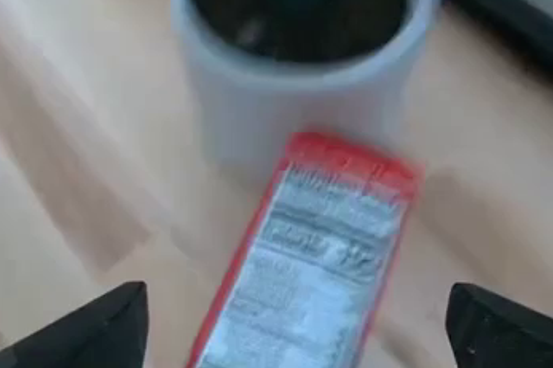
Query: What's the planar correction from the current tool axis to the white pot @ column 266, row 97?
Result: It's 0.005 m to the left and 0.030 m up in the gripper's frame.
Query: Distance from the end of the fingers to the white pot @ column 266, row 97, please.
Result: That's about 0.104 m.
